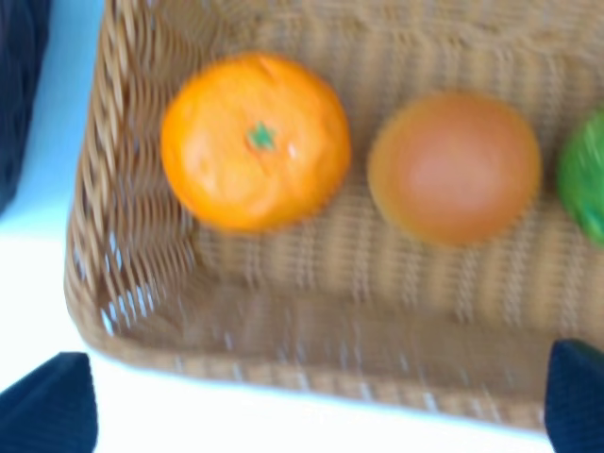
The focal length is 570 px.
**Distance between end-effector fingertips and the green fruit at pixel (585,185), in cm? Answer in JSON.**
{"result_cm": 15.2}

